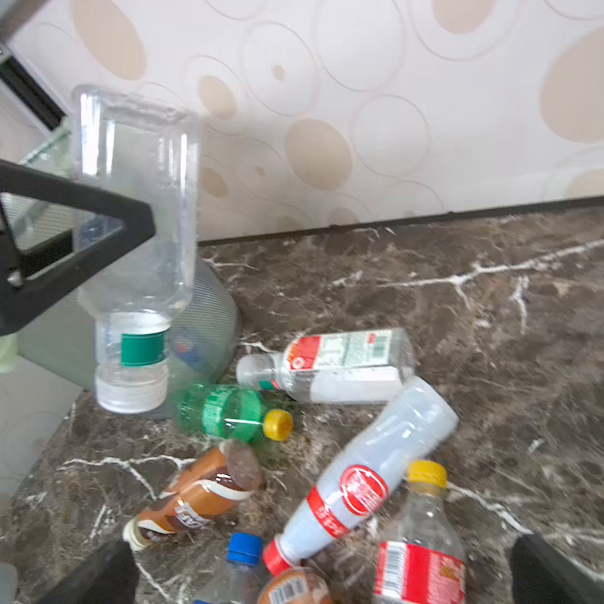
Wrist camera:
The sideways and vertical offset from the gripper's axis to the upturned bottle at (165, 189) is 8 centimetres to the left and 6 centimetres up.
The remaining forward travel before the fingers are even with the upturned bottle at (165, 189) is 14 centimetres.
